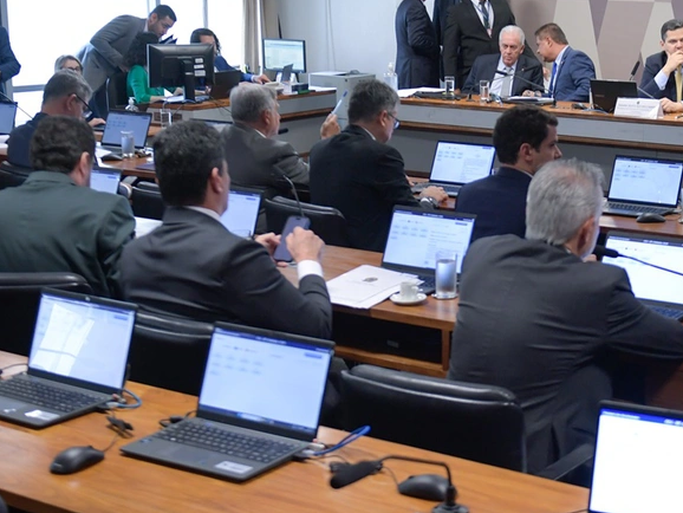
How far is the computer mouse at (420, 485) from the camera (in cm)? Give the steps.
Opposite edges: (397, 484), (447, 492)
Real size ≈ 9.7 cm
Apparent size = √((447 − 397)² + (492 − 484)²) = 51 px
Focal length ≈ 1170 px
Depth = focal length × real size / apparent size = 1170 × 9.7 / 51 = 222.5 cm
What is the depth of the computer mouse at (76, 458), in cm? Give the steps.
Opposite edges: (50, 472), (101, 449)
Real size ≈ 11.5 cm
Apparent size = √((101 − 50)² + (472 − 449)²) = 56 px
Depth = focal length × real size / apparent size = 1170 × 11.5 / 56 = 240.3 cm
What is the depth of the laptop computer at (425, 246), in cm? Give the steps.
Opposite edges: (442, 211), (424, 291)
Real size ≈ 29.1 cm
Apparent size = √((442 − 424)² + (291 − 211)²) = 82 px
Depth = focal length × real size / apparent size = 1170 × 29.1 / 82 = 415.2 cm
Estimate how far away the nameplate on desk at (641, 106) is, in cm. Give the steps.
Opposite edges: (614, 106), (662, 109)
Real size ≈ 28.8 cm
Apparent size = √((662 − 614)² + (109 − 106)²) = 48 px
Depth = focal length × real size / apparent size = 1170 × 28.8 / 48 = 702.0 cm
